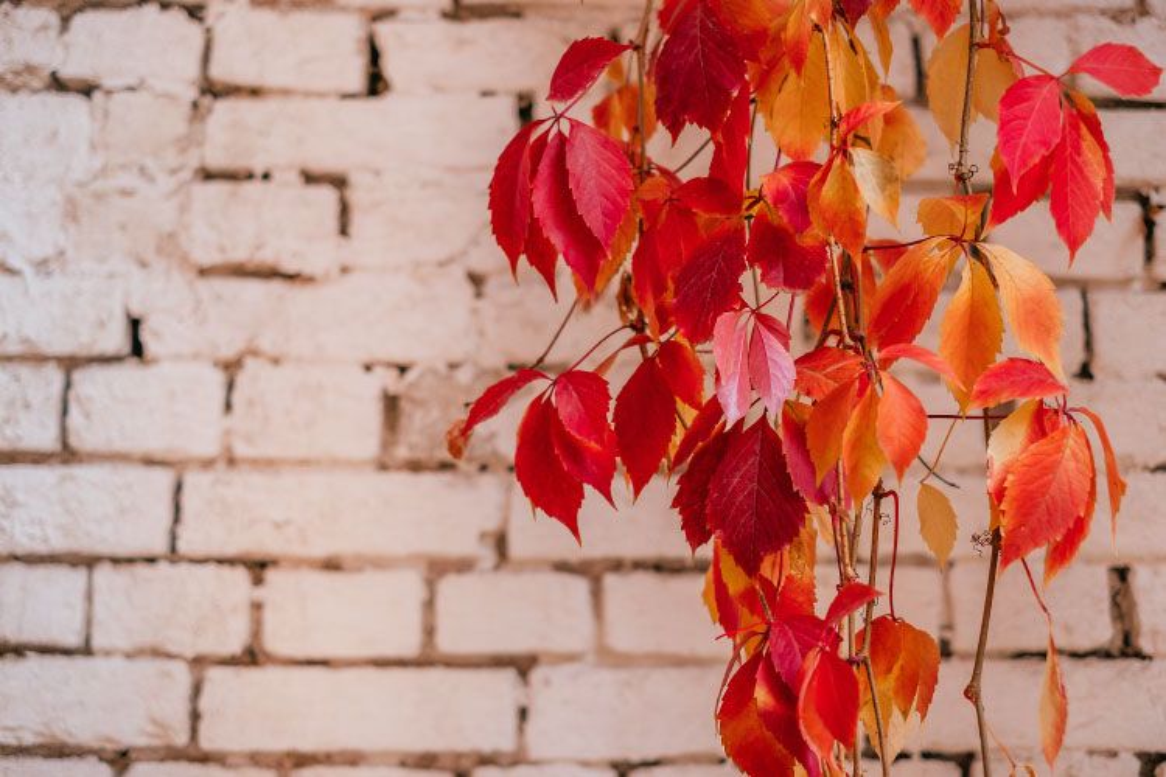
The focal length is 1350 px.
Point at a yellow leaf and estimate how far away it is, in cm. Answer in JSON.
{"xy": [970, 330], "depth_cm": 91.9}
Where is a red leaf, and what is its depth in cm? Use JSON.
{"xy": [754, 498], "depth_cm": 89.8}
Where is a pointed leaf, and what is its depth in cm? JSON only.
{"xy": [582, 67], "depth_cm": 95.2}
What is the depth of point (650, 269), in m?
1.039
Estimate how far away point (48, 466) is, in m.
1.273
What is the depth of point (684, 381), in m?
0.997
